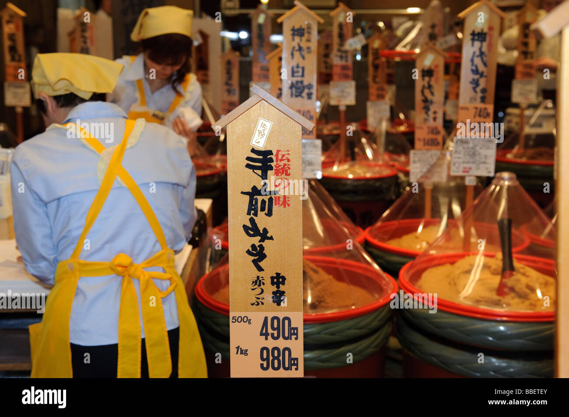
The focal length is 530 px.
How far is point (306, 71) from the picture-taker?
313 cm

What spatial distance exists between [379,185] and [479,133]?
4.41 feet

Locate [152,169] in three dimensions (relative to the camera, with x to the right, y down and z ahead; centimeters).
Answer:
(-47, -14, 190)

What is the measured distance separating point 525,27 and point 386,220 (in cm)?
336

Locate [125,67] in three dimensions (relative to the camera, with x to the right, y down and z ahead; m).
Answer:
(-1.00, -0.89, 3.35)

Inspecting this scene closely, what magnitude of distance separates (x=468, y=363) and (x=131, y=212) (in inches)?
52.8

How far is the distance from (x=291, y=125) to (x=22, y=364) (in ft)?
5.41

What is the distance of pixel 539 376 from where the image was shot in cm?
192

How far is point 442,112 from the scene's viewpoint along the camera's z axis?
369 centimetres

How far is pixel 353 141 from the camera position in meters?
4.98

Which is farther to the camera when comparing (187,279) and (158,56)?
(158,56)

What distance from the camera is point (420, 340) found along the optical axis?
210 cm

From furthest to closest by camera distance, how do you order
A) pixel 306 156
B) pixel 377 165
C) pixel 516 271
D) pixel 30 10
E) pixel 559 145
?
pixel 30 10 > pixel 377 165 > pixel 306 156 > pixel 516 271 > pixel 559 145

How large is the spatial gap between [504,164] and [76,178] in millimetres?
4334

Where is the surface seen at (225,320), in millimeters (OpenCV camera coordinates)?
(-229, 433, 2057)

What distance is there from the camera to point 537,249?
2.64m

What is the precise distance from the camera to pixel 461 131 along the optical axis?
2.97m

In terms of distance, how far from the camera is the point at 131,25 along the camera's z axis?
18.3 ft

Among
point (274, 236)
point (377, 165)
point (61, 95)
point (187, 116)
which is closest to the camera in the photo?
point (274, 236)

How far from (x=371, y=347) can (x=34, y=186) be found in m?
1.34

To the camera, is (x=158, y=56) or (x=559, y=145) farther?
(x=158, y=56)

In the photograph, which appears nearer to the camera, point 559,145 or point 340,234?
point 559,145

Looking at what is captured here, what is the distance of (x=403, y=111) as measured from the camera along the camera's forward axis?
7781 mm
